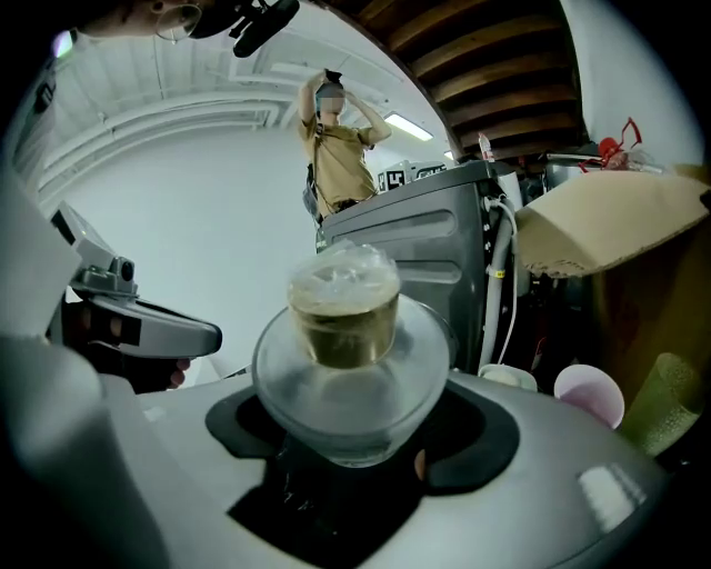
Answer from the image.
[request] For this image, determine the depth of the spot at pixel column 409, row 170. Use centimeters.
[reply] 40.4 cm
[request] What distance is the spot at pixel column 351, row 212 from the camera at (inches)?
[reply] 17.9 in
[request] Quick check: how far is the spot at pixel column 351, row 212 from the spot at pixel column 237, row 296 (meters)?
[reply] 1.527 m
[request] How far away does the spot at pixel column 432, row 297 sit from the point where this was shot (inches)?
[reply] 13.8 in
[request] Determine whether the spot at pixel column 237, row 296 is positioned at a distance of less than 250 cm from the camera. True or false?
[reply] True
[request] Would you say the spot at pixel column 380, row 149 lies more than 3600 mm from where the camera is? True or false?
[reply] False
